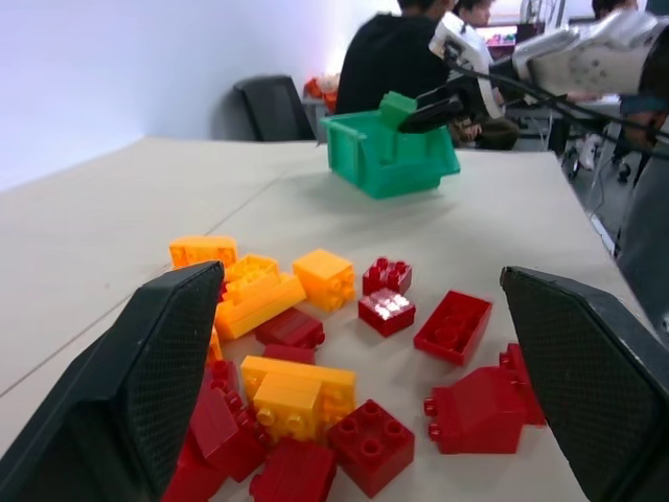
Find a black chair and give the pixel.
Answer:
(274, 105)

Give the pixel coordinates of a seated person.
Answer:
(392, 58)

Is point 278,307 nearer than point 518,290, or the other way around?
point 518,290

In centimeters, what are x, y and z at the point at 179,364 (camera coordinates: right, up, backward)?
(-2.8, -2.0, -7.3)

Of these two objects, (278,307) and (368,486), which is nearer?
(368,486)

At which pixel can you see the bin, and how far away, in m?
(392, 168), 0.507 m

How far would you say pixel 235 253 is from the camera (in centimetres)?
36.8

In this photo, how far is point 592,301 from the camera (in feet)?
0.239

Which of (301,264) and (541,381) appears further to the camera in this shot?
(301,264)

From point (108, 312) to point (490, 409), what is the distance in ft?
0.956

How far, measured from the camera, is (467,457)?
0.694 feet

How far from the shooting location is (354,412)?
0.211 metres

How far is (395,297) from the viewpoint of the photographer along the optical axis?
30.7 centimetres

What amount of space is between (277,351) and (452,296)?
126mm

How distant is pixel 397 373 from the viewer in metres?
0.263

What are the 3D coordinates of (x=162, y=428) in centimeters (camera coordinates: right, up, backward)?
(-2.8, -2.9, -6.7)

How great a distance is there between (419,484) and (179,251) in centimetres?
26.6

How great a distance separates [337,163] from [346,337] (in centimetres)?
36.6

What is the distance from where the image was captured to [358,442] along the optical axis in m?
0.196

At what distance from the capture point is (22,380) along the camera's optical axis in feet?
0.872
